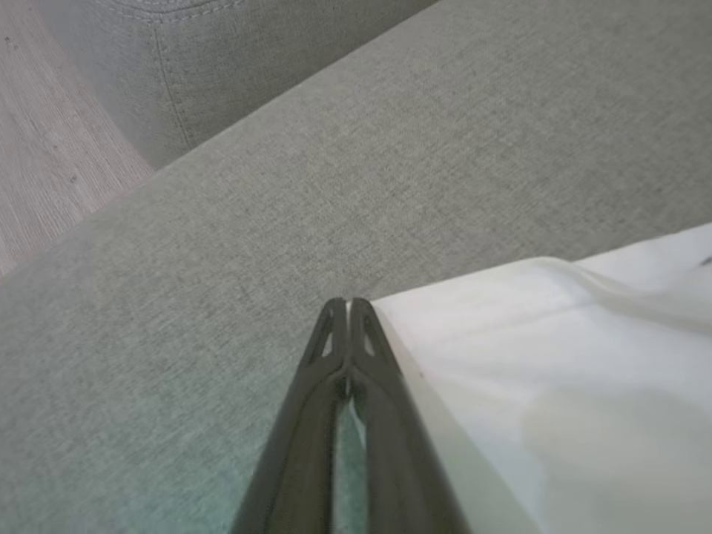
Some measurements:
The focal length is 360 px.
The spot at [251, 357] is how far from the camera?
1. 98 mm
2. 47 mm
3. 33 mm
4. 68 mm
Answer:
1
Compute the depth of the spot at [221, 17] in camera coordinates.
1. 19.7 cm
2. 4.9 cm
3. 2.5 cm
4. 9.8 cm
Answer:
1
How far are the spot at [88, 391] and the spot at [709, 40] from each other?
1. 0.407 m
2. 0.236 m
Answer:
2
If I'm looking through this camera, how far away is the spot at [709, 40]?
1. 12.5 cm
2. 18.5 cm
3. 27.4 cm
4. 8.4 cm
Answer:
1
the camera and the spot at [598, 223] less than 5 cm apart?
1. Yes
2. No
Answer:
2
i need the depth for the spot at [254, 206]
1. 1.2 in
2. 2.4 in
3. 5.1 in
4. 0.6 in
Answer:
3
